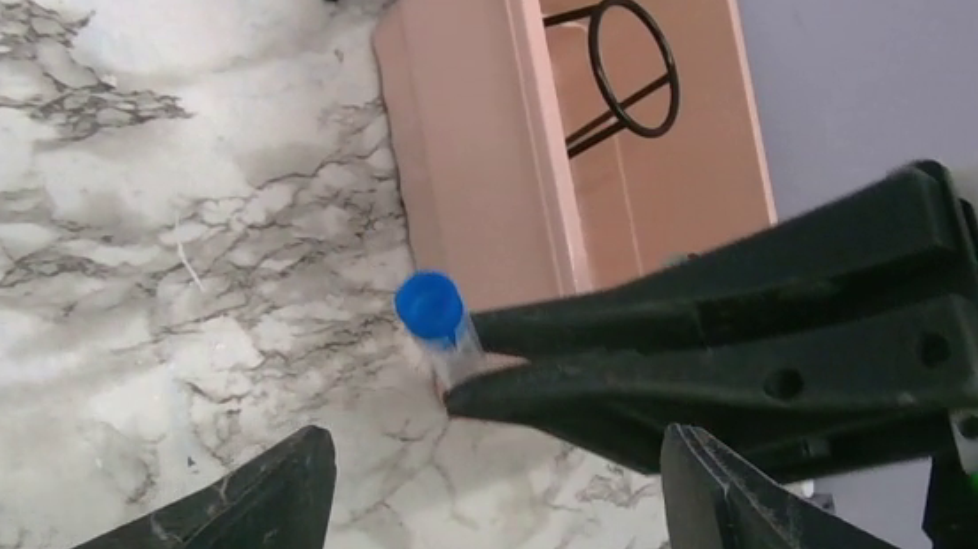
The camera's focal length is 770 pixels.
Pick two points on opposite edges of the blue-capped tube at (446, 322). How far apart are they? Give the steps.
True size ≈ 1.3 cm
Endpoints: (417, 339), (467, 311)
Apparent size = √((467 - 417)² + (339 - 311)²) = 57 px
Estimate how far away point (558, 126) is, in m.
0.349
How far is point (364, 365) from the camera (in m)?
0.430
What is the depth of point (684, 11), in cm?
50.5
